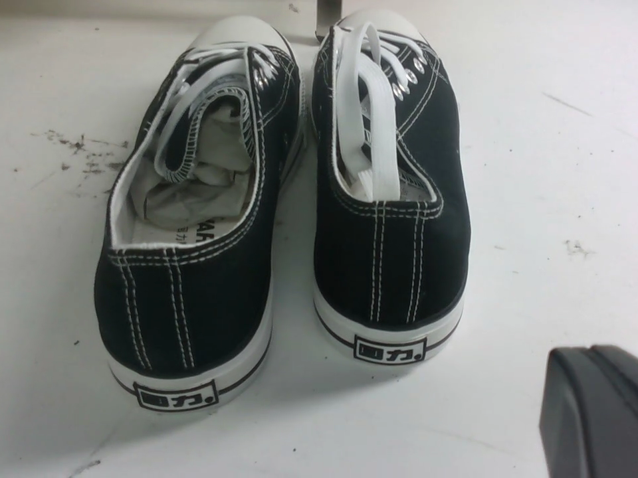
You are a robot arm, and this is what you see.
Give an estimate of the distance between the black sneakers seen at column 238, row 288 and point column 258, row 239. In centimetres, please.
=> It's about 2.1 cm.
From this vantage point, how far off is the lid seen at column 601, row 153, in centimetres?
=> I don't see any lid in this image.
